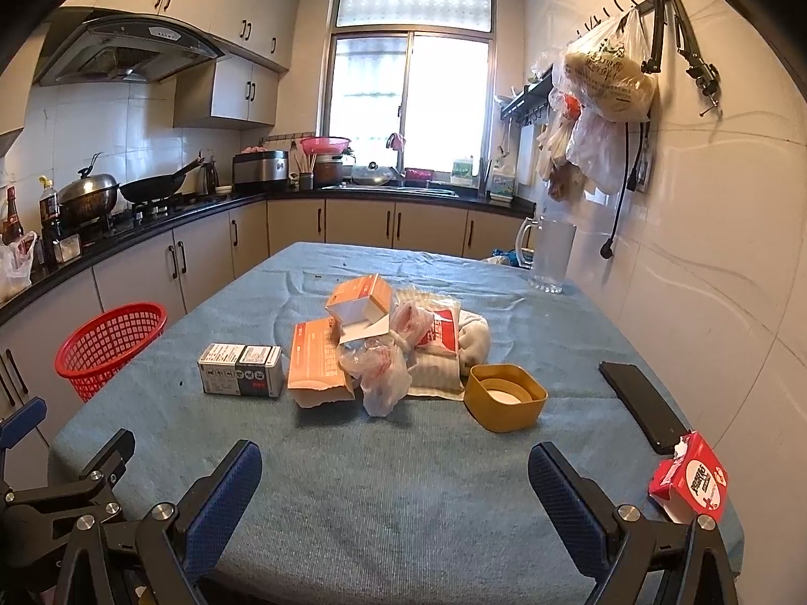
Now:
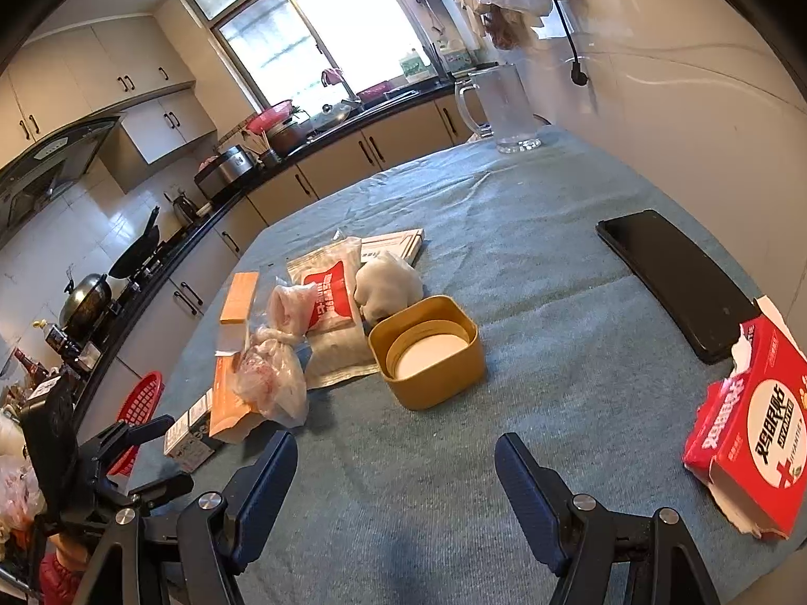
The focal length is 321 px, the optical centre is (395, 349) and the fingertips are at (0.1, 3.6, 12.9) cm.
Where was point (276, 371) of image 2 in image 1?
[391, 362]
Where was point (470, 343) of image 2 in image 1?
[538, 400]
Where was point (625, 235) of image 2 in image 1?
[616, 375]
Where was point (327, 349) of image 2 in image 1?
[428, 366]
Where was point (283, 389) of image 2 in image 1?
[400, 376]
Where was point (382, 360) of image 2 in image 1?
[470, 391]
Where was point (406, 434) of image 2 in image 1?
[486, 445]
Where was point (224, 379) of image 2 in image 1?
[309, 346]
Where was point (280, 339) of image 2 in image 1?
[396, 340]
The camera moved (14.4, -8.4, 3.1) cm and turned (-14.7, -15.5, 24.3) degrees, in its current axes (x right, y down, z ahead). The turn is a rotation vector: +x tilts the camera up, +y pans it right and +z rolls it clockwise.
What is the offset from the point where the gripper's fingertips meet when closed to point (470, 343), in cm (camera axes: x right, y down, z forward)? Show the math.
Same point in image 1: (538, 400)
Lens distortion: too large to triangulate
Depth ≈ 18.0 cm
Right of the camera = (x - centre x) · depth / focal length = (470 - 395) · 18.0 / 321 = 4.2 cm
Down from the camera = (y - centre y) · depth / focal length = (343 - 349) · 18.0 / 321 = -0.3 cm
Offset = (right, down, depth) - fingertips = (4.2, -0.3, 18.0) - (0.1, 3.6, 12.9) = (4.1, -3.9, 5.1) cm
Between the fingers? no
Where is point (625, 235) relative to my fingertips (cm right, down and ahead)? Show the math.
Same point in image 1: (616, 375)
Lens distortion: too large to triangulate
Depth ≈ 20.9 cm
Right of the camera ≈ 19.7 cm
Down from the camera ≈ -9.7 cm
Offset = (right, down, depth) - fingertips = (19.7, -9.7, 20.9) - (0.1, 3.6, 12.9) = (19.6, -13.3, 8.0) cm
Between the fingers? no
